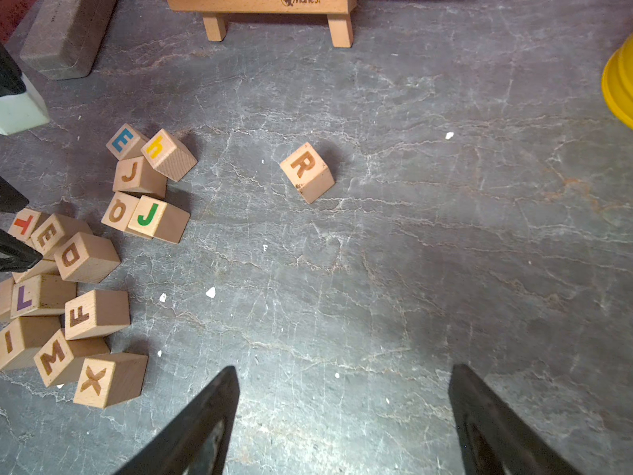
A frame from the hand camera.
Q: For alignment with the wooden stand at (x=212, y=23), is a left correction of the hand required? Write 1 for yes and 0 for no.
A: 1
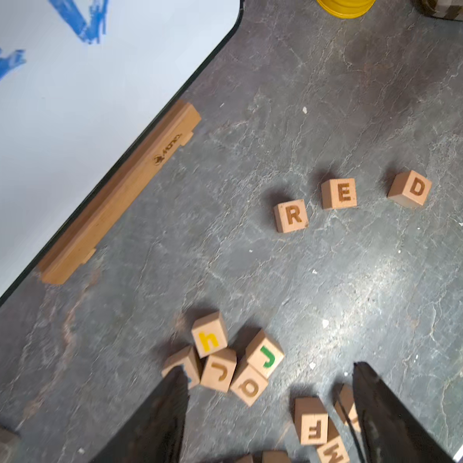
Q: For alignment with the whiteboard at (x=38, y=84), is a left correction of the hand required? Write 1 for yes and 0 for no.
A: 1
